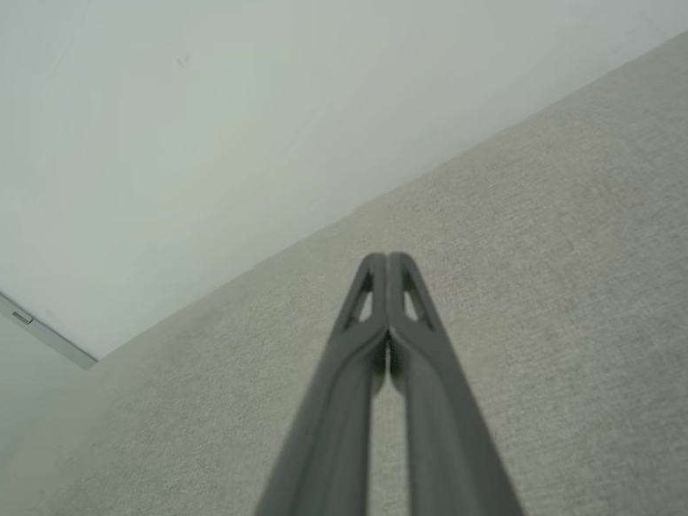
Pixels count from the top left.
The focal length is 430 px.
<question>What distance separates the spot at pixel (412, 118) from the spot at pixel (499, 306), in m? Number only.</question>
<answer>0.420</answer>
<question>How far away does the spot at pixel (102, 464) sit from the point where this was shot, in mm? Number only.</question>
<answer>406</answer>
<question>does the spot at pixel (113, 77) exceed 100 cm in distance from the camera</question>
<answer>No</answer>
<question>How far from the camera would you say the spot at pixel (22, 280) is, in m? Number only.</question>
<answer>0.908</answer>
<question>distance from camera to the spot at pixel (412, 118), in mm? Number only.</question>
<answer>597</answer>
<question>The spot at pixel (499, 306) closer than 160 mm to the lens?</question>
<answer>No</answer>
